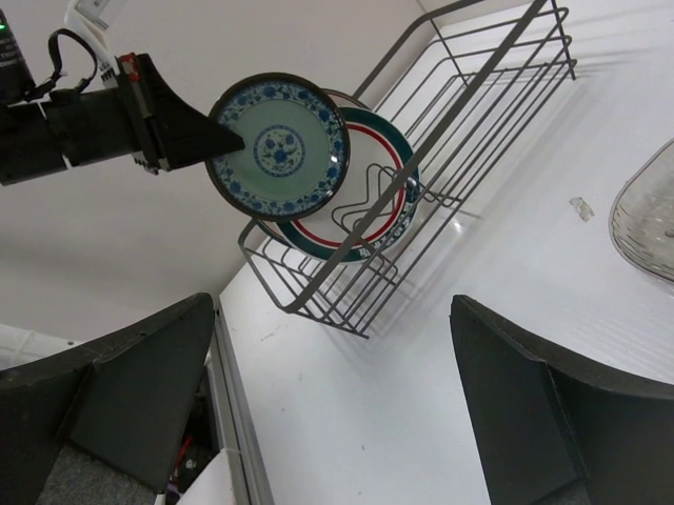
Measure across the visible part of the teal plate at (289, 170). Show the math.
Physical size ≈ 14.7 cm
Opposite edges: (274, 220), (283, 74)
Apparent size = √((283 − 274)² + (220 − 74)²) = 146 px
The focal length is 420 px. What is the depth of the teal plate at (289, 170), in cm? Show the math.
Depth = focal length × physical size / apparent size = 420 × 14.7 / 146 = 42.3 cm
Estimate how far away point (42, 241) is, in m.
0.70
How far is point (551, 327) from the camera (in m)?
0.30
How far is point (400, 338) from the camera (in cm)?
40.4
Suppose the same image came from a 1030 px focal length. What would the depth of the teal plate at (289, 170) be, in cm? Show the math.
Depth = focal length × physical size / apparent size = 1030 × 14.7 / 146 = 103.7 cm
